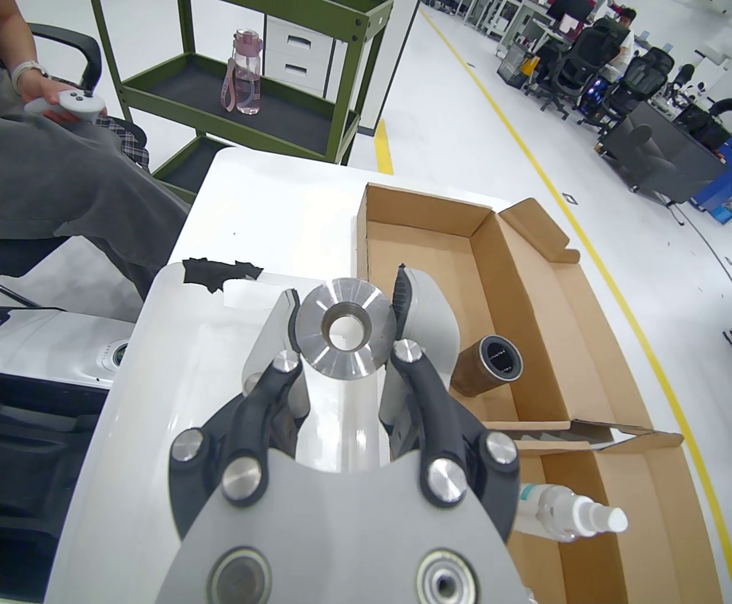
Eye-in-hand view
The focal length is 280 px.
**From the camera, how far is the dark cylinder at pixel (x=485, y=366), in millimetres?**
277 mm.

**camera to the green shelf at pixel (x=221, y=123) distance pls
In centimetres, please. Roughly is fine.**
73 cm.

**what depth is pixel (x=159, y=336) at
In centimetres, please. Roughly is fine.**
24 cm.

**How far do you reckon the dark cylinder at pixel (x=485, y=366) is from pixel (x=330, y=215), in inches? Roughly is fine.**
12 in.

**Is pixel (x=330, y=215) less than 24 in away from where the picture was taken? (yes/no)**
Yes.

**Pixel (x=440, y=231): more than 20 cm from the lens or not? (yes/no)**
Yes.

